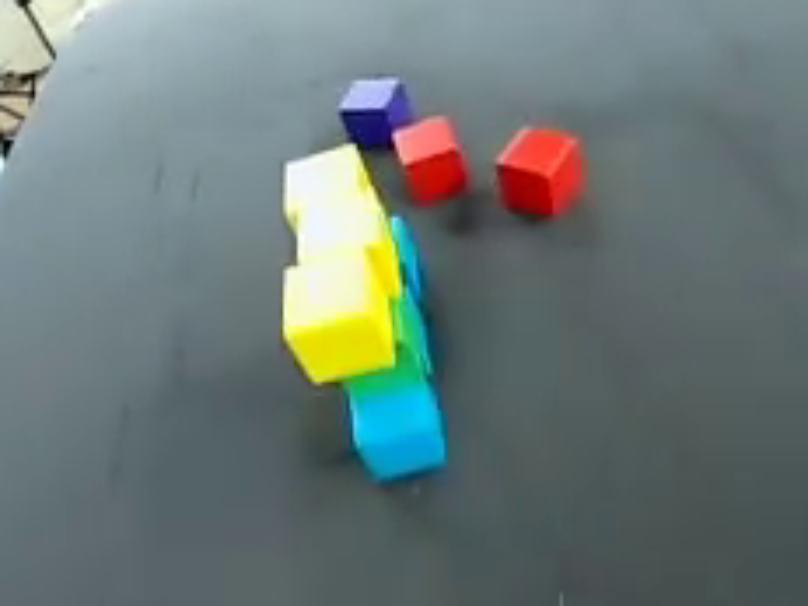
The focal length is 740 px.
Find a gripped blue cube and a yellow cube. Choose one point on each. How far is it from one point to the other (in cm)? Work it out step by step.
Gripped blue cube: pixel (397, 425), depth: about 28.0 cm
Yellow cube: pixel (334, 310), depth: about 23.7 cm
Gap in the image plane: about 4.2 cm
Depth gap = 28.0 - 23.7 = 4.3 cm
Distance = sqrt(gap in the image plane^2 + depth gap^2) = sqrt(4.2^2 + 4.3^2) = 6.0 cm
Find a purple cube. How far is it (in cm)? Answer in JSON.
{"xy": [372, 110], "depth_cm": 39.7}
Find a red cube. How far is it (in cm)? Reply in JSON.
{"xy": [536, 173], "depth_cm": 34.5}
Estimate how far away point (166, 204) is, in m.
0.437
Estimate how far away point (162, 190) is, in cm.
44.6
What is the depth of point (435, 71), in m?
0.457
